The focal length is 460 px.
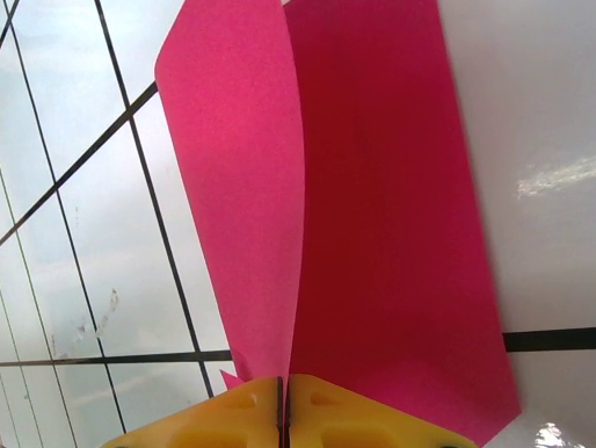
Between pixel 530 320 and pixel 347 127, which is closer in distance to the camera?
pixel 530 320

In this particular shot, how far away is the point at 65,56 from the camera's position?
0.21 metres

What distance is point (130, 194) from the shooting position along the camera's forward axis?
0.19 meters

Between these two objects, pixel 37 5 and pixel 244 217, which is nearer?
pixel 244 217

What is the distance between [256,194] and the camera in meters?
0.15

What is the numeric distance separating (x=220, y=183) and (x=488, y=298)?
9.1 centimetres

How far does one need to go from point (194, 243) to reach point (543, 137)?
0.12m

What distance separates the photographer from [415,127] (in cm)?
10.4

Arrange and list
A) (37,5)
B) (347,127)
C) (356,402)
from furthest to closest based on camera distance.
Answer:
(37,5) > (347,127) > (356,402)

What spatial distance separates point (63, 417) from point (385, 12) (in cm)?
34.8

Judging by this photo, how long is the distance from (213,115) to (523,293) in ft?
0.34

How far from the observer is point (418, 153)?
4.15 inches

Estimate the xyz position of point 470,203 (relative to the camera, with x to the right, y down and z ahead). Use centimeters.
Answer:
(3.5, -0.4, 9.6)

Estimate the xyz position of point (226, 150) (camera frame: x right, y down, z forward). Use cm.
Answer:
(-2.3, -2.4, 14.9)

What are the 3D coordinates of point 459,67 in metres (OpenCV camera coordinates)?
(0.031, -0.030, 0.090)

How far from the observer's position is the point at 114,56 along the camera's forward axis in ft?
0.59

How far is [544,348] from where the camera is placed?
0.09 meters

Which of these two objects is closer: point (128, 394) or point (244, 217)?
point (244, 217)

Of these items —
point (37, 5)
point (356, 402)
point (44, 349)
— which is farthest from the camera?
point (44, 349)

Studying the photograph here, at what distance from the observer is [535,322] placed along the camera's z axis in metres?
0.09

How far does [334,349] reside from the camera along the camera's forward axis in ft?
0.45

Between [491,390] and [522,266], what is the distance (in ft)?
0.10

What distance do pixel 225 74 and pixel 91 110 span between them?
0.300 ft
